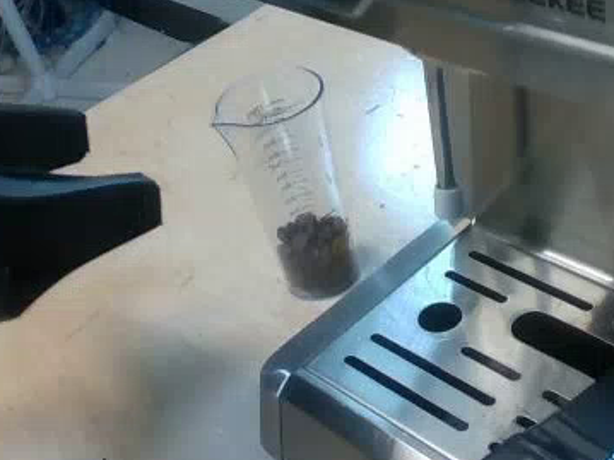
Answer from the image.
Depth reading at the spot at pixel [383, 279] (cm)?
47.0
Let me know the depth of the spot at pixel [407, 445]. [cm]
38.8
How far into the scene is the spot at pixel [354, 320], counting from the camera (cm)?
45.0
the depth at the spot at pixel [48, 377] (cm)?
54.8
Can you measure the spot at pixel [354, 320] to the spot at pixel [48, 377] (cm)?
18.5
